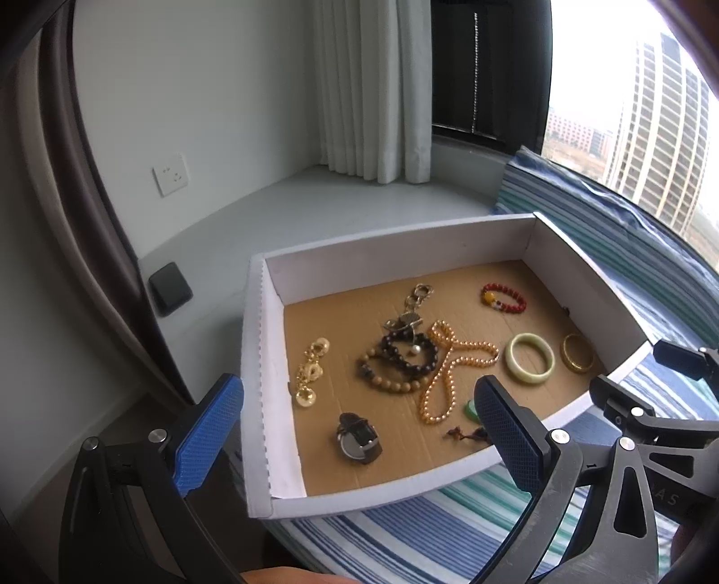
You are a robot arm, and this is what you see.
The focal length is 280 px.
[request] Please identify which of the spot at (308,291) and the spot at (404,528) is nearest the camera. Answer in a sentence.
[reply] In this photo, of the spot at (308,291) and the spot at (404,528), the one closer to the camera is the spot at (404,528).
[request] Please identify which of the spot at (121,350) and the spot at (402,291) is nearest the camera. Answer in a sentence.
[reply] In this photo, of the spot at (121,350) and the spot at (402,291), the one closer to the camera is the spot at (402,291).
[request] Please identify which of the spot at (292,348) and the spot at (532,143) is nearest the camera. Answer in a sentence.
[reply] In this photo, of the spot at (292,348) and the spot at (532,143), the one closer to the camera is the spot at (292,348).
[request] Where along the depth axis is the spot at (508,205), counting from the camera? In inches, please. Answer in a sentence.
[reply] The spot at (508,205) appears at a camera distance of 22.9 in.
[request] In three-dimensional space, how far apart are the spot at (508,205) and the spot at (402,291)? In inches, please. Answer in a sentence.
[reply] Measured point to point, the spot at (508,205) and the spot at (402,291) are 16.3 in apart.
